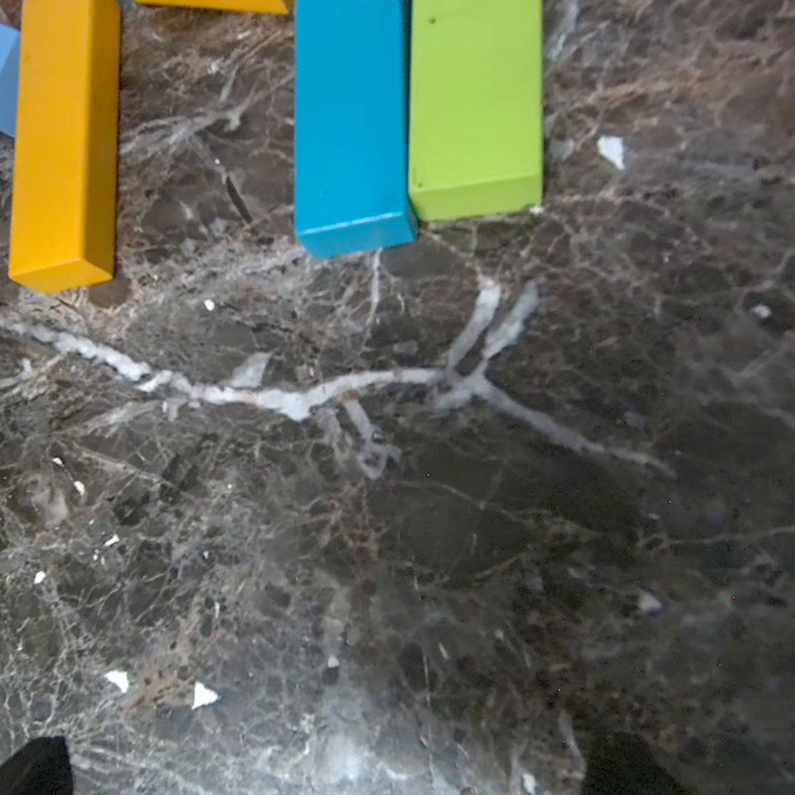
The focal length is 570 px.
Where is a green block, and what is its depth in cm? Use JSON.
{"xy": [475, 20], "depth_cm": 13.5}
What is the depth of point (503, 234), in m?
0.14
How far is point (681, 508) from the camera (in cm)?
12.2
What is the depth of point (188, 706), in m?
0.16
